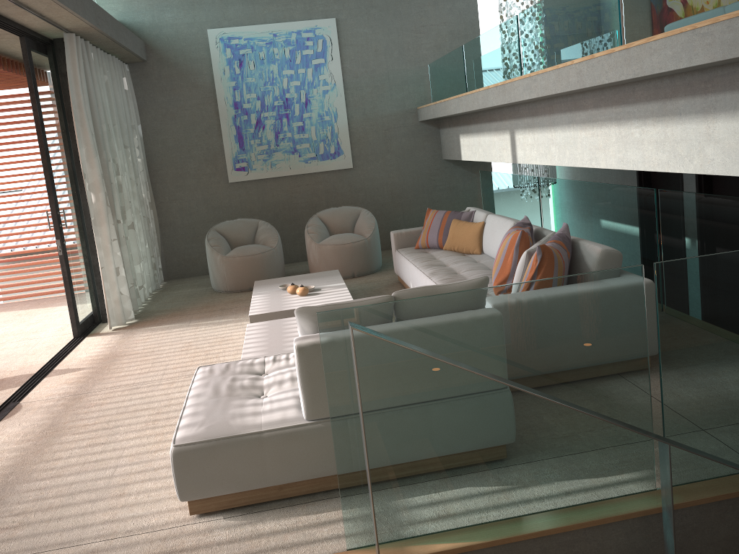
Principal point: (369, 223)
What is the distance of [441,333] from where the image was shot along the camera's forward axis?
8.16ft

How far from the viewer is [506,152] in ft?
21.6

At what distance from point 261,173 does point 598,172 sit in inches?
175

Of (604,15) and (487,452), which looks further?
(604,15)

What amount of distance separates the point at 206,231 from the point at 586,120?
18.5 feet

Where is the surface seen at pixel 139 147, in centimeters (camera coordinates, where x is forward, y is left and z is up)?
(839, 302, 100)

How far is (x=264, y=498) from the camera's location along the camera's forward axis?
9.60 feet

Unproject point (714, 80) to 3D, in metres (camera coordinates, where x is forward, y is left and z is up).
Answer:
(3.36, -1.82, 0.75)

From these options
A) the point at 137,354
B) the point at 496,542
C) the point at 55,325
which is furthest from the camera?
the point at 55,325

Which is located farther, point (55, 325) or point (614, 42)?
point (55, 325)

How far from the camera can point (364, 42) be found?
28.9 feet

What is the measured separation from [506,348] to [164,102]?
7.15 m

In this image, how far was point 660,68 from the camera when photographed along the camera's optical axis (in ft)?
10.9

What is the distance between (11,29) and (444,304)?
5.04 meters

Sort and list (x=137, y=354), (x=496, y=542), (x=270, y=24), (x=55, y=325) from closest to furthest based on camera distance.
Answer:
(x=496, y=542) → (x=137, y=354) → (x=55, y=325) → (x=270, y=24)

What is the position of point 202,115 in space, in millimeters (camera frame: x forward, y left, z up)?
(8606, 2254, 1464)

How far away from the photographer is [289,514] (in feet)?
9.30

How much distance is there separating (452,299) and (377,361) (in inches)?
14.8

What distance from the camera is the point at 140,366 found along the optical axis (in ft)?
17.0

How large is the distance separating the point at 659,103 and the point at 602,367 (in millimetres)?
1987

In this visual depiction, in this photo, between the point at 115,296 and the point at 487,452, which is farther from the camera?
the point at 115,296

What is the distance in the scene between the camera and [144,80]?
846 cm

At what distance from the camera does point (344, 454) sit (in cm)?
249
